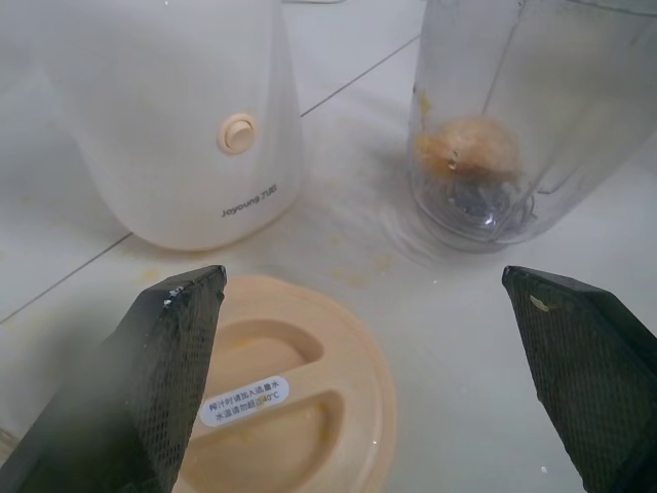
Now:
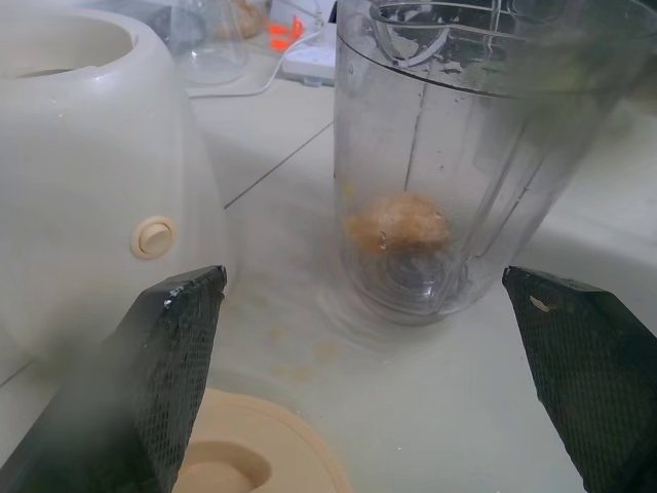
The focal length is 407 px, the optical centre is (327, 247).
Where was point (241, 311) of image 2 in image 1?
[307, 216]
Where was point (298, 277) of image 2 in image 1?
[363, 191]
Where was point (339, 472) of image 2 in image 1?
[377, 365]
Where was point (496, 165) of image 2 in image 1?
[585, 97]
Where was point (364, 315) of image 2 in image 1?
[422, 236]
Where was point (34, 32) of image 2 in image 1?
out of view
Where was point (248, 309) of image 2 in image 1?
[314, 215]
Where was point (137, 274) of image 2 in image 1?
[219, 169]
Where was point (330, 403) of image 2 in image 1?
[377, 308]
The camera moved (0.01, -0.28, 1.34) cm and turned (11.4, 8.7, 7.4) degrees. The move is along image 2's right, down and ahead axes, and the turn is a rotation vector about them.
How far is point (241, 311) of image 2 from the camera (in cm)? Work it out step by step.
Same point in image 1: (307, 216)
Lens distortion: small
Without the rotation = (307, 216) rotated by (-11.4, -8.7, -7.4) degrees = (245, 304)
Parallax in y = 304 - 311 = -7 px, too small to triangulate
Estimated depth ~ 25.8 cm
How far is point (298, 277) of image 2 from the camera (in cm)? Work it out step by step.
Same point in image 1: (363, 191)
Lens distortion: small
Without the rotation = (363, 191) rotated by (-11.4, -8.7, -7.4) degrees = (299, 272)
Parallax in y = 272 - 277 = -5 px, too small to triangulate
Estimated depth ~ 28.3 cm
